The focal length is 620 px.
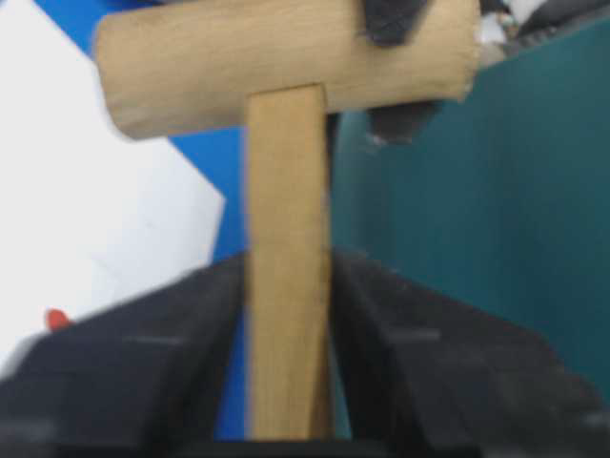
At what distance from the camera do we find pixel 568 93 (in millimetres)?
555

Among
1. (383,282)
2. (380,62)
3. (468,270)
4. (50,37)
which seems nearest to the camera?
(383,282)

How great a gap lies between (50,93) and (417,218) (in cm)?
35.2

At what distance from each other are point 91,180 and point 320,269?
1.051 feet

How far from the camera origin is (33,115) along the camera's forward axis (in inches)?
15.19

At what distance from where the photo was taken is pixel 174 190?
48.6 cm

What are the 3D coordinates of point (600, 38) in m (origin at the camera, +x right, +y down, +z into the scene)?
(0.273, -0.181, 0.563)

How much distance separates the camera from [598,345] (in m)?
0.418

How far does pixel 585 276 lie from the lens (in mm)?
452

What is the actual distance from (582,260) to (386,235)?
8.01 inches

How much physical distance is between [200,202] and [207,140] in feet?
0.236

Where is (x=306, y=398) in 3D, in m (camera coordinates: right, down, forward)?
(0.001, 0.032, 0.122)

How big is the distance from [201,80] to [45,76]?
0.979 ft

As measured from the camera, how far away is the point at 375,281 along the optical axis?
109mm

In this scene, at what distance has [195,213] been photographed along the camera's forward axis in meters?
0.501

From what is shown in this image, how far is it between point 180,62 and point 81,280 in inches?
9.42

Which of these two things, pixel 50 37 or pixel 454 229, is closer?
pixel 50 37

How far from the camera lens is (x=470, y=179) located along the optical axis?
584 millimetres

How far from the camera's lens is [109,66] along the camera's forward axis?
0.151m

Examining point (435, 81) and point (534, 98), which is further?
point (534, 98)

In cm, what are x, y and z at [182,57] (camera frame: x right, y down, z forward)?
(-2.9, -4.3, 14.9)

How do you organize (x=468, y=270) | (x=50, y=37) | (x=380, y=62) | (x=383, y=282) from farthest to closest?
(x=468, y=270) > (x=50, y=37) > (x=380, y=62) > (x=383, y=282)
